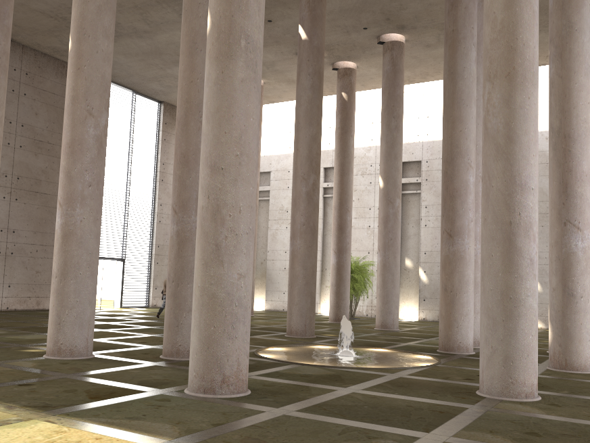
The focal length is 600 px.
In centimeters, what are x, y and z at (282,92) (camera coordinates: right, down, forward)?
(-61, -614, 2874)

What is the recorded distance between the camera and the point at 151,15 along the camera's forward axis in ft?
68.5

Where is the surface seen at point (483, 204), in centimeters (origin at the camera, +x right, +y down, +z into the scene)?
(279, -25, 884)

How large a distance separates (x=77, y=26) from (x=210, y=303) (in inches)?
258

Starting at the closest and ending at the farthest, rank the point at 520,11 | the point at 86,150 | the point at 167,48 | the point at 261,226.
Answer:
1. the point at 520,11
2. the point at 86,150
3. the point at 167,48
4. the point at 261,226

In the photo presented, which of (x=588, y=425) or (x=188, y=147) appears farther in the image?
(x=188, y=147)

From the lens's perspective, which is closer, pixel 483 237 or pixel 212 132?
pixel 212 132

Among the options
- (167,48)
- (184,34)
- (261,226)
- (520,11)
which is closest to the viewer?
(520,11)

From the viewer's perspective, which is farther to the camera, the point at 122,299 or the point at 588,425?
the point at 122,299

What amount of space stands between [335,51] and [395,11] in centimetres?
398

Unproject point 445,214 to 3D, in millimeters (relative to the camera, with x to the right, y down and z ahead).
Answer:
(3627, -178, 14393)

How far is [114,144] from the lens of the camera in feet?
93.1

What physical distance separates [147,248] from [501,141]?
23.8 meters

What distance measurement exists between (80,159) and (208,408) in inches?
235

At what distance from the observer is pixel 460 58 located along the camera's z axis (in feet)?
47.9

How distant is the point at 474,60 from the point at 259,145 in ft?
44.5

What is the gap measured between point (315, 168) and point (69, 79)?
25.1ft

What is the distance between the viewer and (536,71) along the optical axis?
8820 mm

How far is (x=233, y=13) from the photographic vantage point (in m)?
8.20

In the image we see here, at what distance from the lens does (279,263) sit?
3109 cm

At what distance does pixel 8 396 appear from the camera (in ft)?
23.8

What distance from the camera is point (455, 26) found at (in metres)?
14.7

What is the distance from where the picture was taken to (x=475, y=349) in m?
15.1
